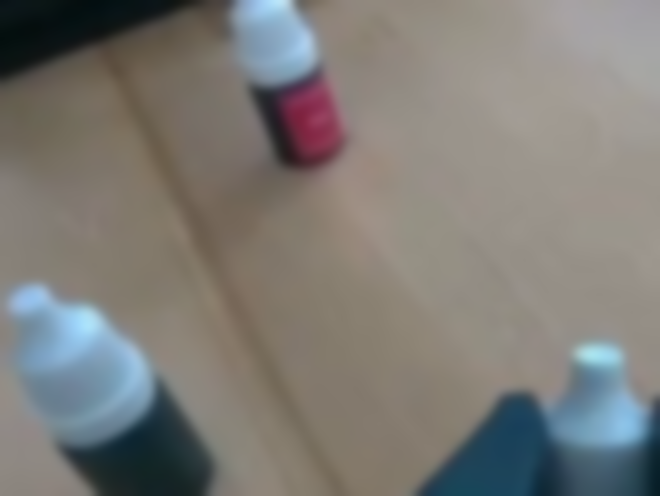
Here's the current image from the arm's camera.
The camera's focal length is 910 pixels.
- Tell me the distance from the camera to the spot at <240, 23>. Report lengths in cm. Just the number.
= 21.6
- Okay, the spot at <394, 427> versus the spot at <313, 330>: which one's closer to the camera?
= spot at <394, 427>
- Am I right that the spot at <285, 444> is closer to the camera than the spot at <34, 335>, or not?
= No.
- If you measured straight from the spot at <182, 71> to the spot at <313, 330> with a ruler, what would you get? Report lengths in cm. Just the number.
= 12.9
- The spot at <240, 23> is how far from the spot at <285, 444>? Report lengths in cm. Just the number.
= 9.8
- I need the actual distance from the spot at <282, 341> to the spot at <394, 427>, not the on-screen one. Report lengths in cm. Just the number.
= 3.6
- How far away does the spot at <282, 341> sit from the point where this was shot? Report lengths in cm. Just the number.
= 19.1
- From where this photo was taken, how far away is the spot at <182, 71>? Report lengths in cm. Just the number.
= 29.2
